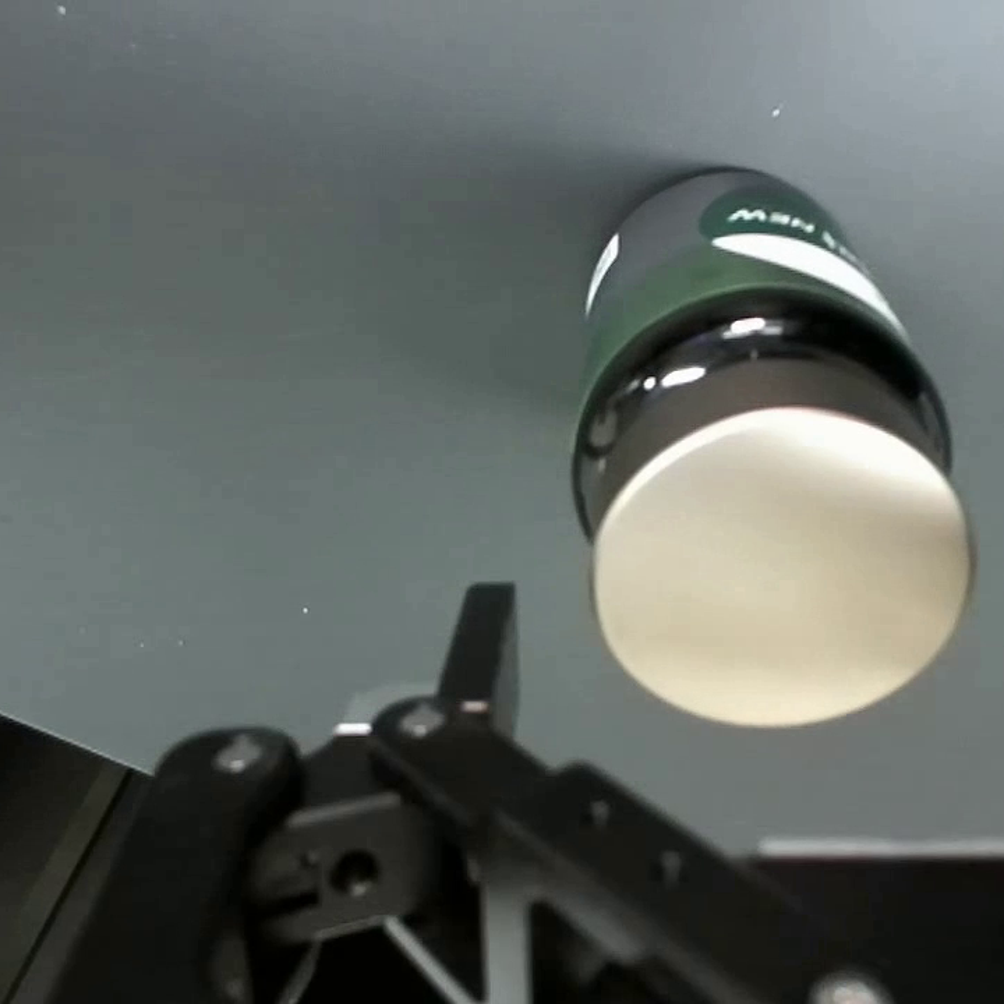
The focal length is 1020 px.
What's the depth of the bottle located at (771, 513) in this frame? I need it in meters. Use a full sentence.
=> From where the picture was taken, the bottle located at (771, 513) is about 0.142m away.
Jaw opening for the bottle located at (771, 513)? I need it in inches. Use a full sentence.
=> The span of the bottle located at (771, 513) from edge to edge is 2.4in.
